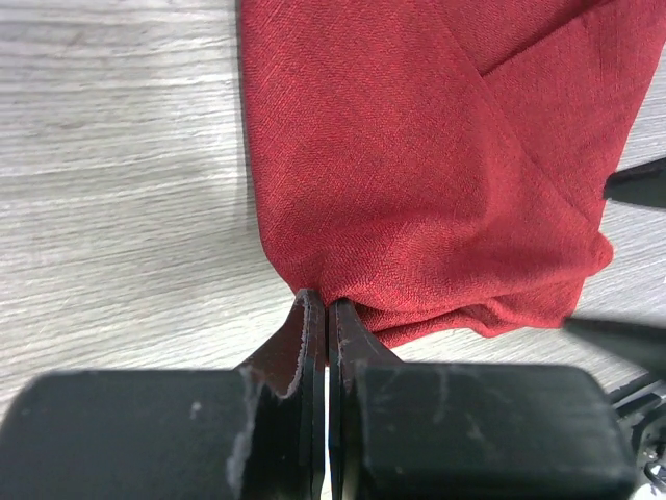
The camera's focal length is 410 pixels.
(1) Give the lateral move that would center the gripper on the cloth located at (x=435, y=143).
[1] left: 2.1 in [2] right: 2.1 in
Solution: [2] right: 2.1 in
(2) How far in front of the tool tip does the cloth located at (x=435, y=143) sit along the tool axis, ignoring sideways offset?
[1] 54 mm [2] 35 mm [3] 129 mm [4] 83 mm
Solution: [4] 83 mm
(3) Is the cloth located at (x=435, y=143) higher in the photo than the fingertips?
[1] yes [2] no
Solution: [1] yes
